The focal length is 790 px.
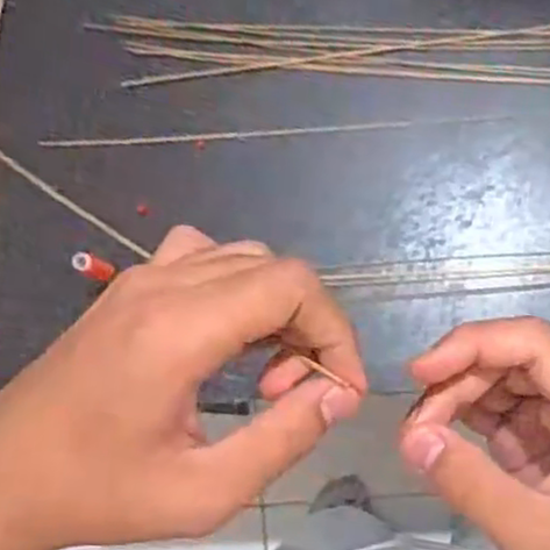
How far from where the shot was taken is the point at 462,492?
0.868 ft

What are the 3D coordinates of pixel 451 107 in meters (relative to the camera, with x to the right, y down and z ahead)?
(0.156, -0.143, 0.707)

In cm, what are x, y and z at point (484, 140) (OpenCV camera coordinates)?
(18.5, -11.7, 70.2)

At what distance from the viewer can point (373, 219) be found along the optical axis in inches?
28.39

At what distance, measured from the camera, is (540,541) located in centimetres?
26.1

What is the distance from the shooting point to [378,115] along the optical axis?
2.392 ft

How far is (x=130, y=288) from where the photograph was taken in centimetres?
25.8

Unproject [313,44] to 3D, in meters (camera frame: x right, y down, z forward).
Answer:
(0.041, -0.204, 0.776)

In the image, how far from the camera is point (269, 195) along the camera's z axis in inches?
29.61

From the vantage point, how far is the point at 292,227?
0.744 metres

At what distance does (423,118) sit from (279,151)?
0.436ft

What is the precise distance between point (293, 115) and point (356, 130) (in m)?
0.059

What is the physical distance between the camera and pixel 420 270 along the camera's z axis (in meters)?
0.703

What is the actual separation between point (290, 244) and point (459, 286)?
0.158 meters

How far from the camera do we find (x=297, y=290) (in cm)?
25.6
